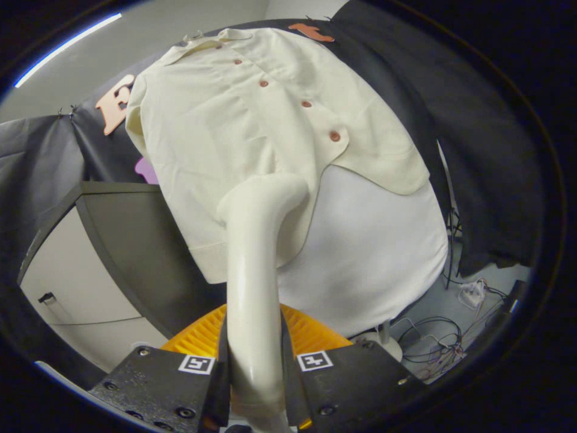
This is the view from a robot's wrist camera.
- Between the cream buttoned shirt located at (252, 120) and the spot at (139, 245), which is at greater depth?
(A) the spot at (139, 245)
(B) the cream buttoned shirt located at (252, 120)
- B
- dist the spot at (412, 150) to the cream buttoned shirt located at (252, 120)?
(A) 14.0 centimetres
(B) 8.0 centimetres
(C) 24.5 centimetres
- C
- Report the point-to-point distance between the white padded board located at (378, 253) and the spot at (253, 85).
(A) 18.7 centimetres
(B) 33.8 centimetres
(C) 61.2 centimetres
- B
